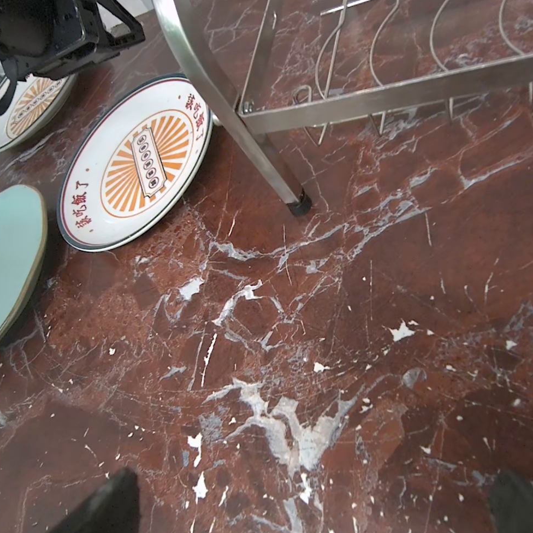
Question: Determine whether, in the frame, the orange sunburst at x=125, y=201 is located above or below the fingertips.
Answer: Above.

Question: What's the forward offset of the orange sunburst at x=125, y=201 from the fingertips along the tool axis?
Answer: 26.6 centimetres.

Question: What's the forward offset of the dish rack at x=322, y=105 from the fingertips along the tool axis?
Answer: 11.9 centimetres.

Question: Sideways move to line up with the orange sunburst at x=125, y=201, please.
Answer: Left by 17.3 centimetres.

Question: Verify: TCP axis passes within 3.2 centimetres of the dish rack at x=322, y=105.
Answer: No.

